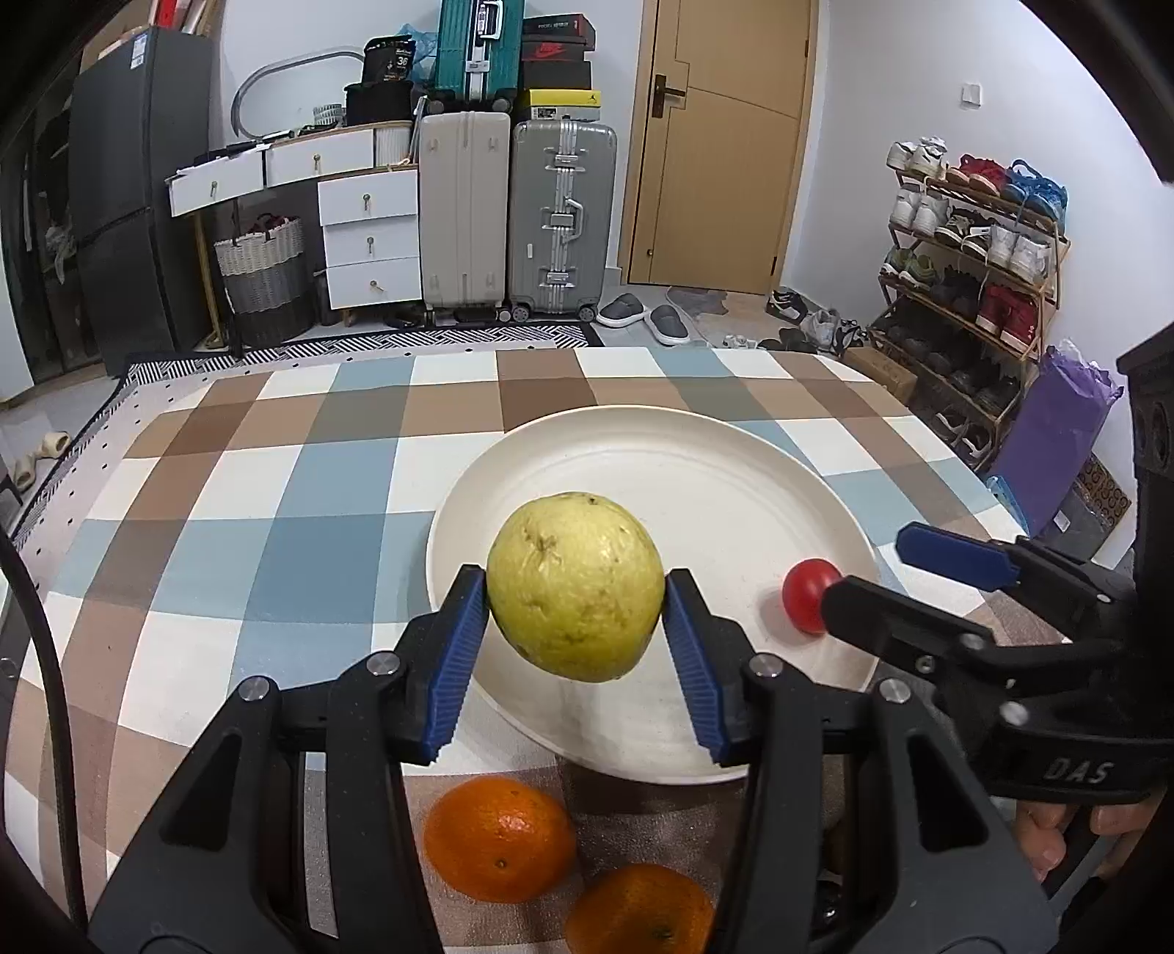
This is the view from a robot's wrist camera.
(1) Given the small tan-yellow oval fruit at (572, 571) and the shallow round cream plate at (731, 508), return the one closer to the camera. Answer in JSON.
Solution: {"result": "small tan-yellow oval fruit"}
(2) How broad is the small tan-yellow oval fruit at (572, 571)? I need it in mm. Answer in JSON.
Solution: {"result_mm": 45}
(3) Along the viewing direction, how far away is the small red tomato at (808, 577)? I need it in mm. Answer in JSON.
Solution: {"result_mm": 184}
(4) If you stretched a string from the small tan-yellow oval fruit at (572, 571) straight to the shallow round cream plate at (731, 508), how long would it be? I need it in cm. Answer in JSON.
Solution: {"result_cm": 18.4}
